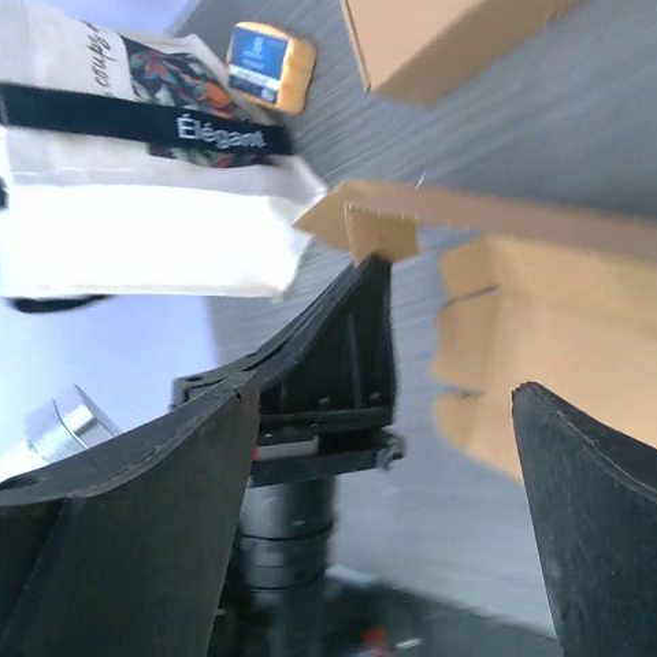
Question: sideways move needed to align with the box at (418, 48) in m?
Answer: 0.017 m to the right

Question: The box at (418, 48): still ahead of the fingertips after they advance 0.7 m in the direction they face?
Answer: no

